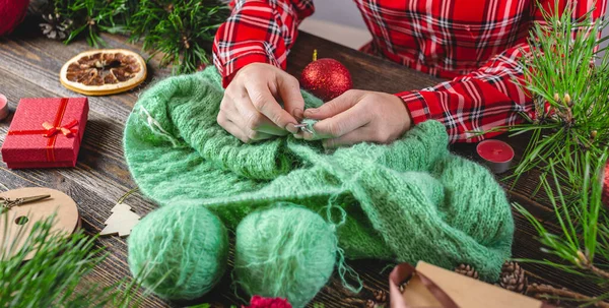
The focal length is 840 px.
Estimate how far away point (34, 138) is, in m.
0.91
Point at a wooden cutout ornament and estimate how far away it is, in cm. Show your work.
Pixel: (120, 221)
Edges: (102, 235), (132, 211)
Span in the image = sqrt((132 - 102)^2 + (235 - 211)^2) = 38 px
Actual span ≈ 3.8 cm
Distance = focal length * actual span / span in the image = 840 * 3.8 / 38 = 84.0 cm
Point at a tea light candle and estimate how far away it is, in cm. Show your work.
Pixel: (495, 155)
Edges: (478, 143), (509, 165)
Span in the image = sqrt((509 - 478)^2 + (165 - 143)^2) = 38 px
Actual span ≈ 4.0 cm
Distance = focal length * actual span / span in the image = 840 * 4.0 / 38 = 88.4 cm
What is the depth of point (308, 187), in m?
0.80
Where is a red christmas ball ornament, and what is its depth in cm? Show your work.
Pixel: (326, 78)
Edges: (302, 72), (352, 84)
Span in the image = sqrt((352 - 302)^2 + (84 - 72)^2) = 51 px
Actual span ≈ 5.8 cm
Distance = focal length * actual span / span in the image = 840 * 5.8 / 51 = 95.5 cm
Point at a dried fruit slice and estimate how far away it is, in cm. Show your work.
Pixel: (104, 71)
Edges: (59, 76), (145, 67)
Span in the image = sqrt((145 - 59)^2 + (76 - 67)^2) = 86 px
Actual span ≈ 10.8 cm
Distance = focal length * actual span / span in the image = 840 * 10.8 / 86 = 105.5 cm
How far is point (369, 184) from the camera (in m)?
0.78
